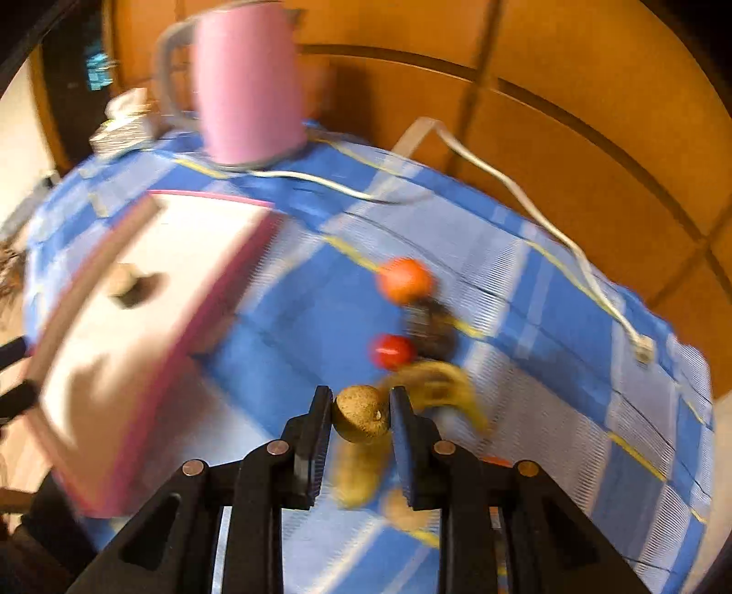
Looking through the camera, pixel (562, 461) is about 17 cm away.
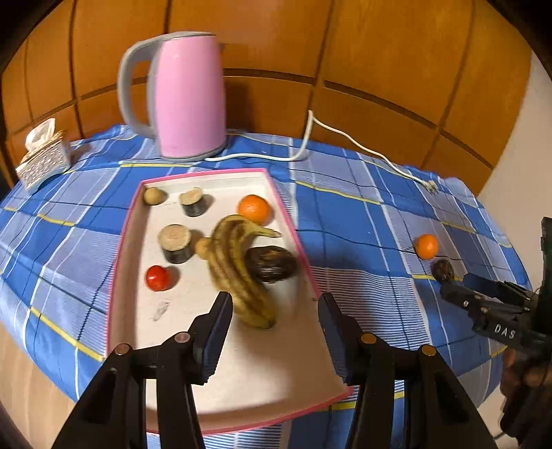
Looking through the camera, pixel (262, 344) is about 17 cm away.
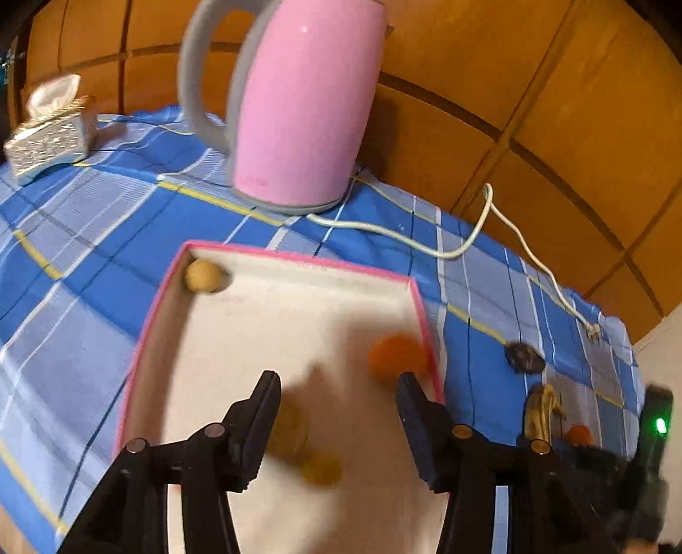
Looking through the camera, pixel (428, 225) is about 36 cm away.
